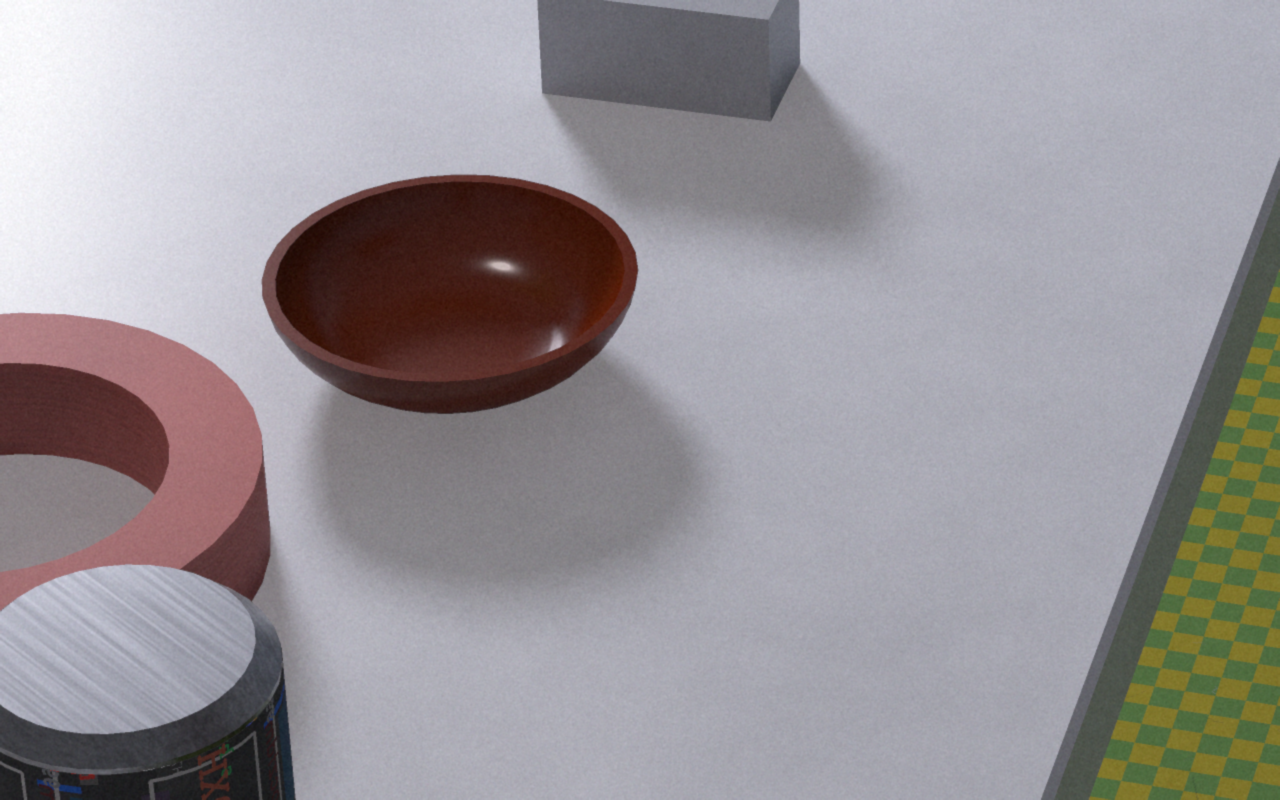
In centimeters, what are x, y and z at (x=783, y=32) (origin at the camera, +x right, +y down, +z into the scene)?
(3.4, -8.7, 120.4)

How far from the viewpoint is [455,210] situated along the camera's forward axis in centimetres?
114.7

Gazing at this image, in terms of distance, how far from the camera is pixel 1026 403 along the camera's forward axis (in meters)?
1.104

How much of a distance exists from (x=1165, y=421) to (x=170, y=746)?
0.352 meters

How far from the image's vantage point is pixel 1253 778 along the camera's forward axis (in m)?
2.412

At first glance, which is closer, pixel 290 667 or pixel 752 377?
pixel 290 667

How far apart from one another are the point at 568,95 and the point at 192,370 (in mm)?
168

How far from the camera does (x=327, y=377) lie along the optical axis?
109.4 cm

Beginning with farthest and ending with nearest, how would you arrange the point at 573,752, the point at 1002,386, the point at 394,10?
the point at 394,10
the point at 1002,386
the point at 573,752

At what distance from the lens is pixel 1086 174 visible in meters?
1.180

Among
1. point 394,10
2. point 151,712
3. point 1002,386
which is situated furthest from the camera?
point 394,10

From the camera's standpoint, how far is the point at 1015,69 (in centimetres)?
122.0

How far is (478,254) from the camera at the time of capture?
3.759ft

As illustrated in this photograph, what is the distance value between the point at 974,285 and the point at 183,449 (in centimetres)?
19.4

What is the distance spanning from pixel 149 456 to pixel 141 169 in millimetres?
132

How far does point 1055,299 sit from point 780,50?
0.353 feet

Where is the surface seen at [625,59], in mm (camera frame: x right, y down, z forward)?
(-3, -81, 1206)

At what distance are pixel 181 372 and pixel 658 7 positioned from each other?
175 mm

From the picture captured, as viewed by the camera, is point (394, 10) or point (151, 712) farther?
point (394, 10)

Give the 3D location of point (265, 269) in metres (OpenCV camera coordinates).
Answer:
(-0.082, -0.029, 1.118)

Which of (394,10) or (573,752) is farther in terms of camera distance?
(394,10)

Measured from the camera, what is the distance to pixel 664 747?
1.010 m

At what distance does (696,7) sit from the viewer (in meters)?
1.194
